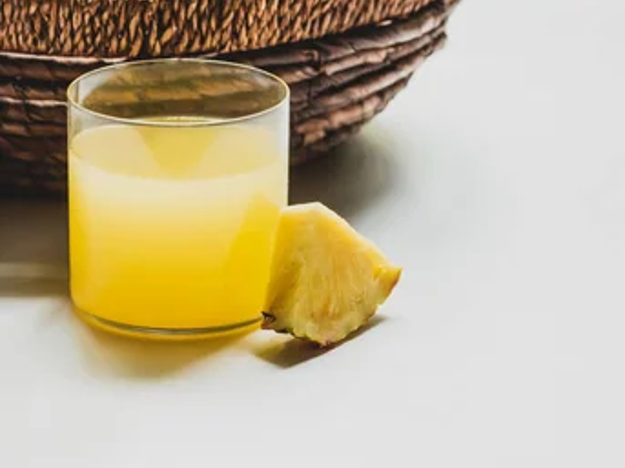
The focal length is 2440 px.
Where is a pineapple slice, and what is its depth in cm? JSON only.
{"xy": [323, 277], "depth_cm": 84.9}
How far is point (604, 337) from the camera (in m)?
0.859
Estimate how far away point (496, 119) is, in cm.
108.7
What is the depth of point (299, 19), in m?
0.925
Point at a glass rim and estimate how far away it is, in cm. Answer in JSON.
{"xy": [175, 122], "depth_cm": 85.2}
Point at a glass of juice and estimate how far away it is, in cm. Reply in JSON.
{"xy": [175, 195], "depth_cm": 83.3}
